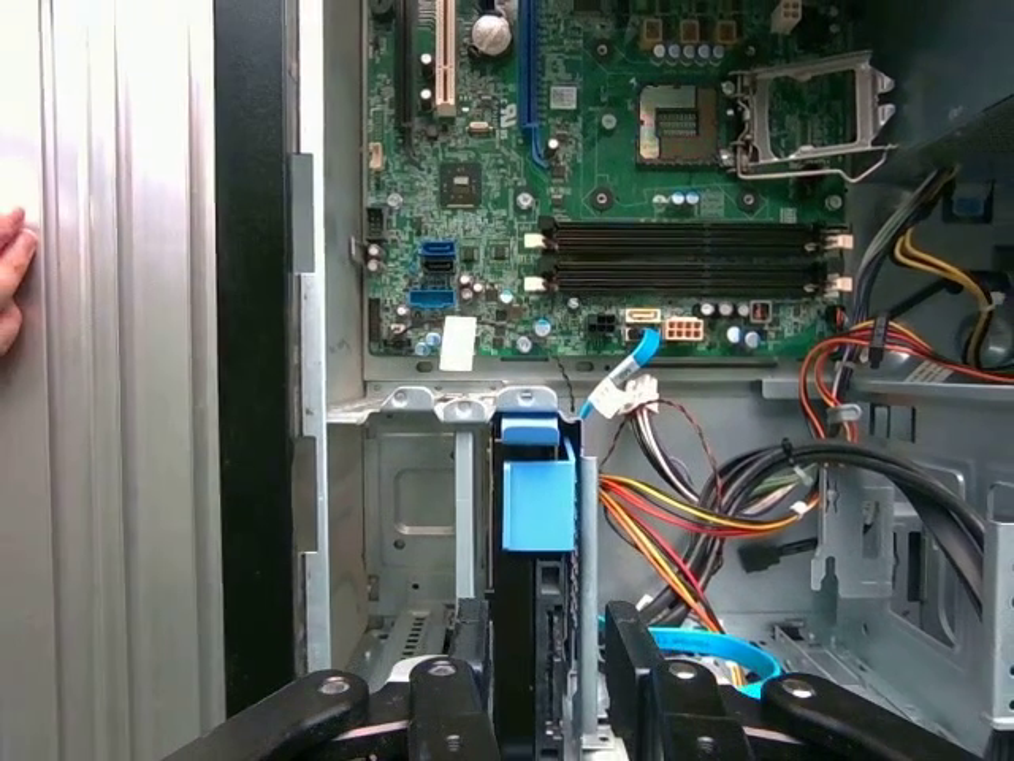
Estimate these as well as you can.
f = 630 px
For the processor chip at 677,135, is its width over 8 centimetres? (yes/no) -> No
I'd like to know the distance between the processor chip at 677,135 and the motherboard at 596,173. Roughly is fine. Don't use digits. -> Four centimetres
